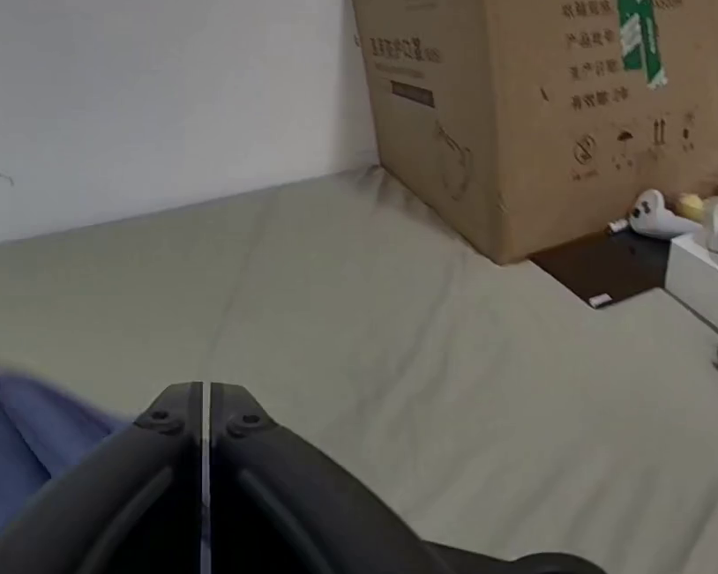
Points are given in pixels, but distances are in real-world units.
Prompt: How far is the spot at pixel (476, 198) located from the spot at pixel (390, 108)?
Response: 39.2 cm

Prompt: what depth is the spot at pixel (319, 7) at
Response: 103.4 cm

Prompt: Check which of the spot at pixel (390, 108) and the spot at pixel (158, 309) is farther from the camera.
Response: The spot at pixel (390, 108)

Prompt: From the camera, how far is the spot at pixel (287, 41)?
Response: 105.0 cm

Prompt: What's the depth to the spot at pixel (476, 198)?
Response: 74.4 cm

